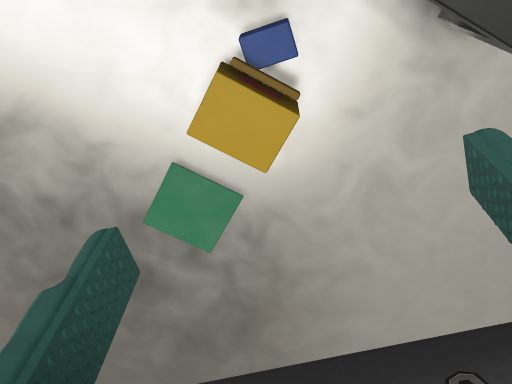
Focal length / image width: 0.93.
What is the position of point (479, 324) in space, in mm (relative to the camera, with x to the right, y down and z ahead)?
(295, 175, 629)

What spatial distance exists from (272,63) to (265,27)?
0.111 feet

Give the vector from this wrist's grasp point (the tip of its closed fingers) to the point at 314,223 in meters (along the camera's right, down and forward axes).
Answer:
(0.060, 0.032, 0.415)

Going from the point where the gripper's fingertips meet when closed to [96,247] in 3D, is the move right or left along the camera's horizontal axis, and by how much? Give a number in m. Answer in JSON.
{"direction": "left", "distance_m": 0.059}

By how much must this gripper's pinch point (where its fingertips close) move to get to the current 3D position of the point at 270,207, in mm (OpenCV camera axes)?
(7, 13, 407)

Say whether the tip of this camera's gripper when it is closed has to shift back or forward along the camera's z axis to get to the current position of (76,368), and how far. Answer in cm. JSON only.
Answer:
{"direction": "back", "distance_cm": 3.5}

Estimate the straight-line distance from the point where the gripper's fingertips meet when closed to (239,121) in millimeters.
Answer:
318

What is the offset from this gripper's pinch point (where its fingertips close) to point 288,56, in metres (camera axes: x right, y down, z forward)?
(0.021, -0.134, 0.300)

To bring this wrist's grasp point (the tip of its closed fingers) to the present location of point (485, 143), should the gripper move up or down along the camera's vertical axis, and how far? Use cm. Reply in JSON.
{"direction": "up", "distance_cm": 1.9}

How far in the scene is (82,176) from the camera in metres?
0.549

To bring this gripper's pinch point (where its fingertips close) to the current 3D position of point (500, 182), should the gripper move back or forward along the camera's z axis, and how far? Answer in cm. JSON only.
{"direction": "back", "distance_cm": 3.6}

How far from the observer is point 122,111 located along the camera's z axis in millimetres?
512

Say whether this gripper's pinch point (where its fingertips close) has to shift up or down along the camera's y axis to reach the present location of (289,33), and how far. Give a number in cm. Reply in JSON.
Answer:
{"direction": "up", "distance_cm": 15.3}

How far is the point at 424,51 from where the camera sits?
1.554 ft

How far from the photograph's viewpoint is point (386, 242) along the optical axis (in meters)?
0.576

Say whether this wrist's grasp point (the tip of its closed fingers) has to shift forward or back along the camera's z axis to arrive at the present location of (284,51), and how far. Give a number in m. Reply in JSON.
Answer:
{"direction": "forward", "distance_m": 0.298}

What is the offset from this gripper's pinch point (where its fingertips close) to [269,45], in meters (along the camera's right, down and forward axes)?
(0.003, -0.144, 0.296)

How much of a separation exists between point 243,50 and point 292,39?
4.7cm

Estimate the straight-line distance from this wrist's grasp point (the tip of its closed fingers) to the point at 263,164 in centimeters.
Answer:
32.9
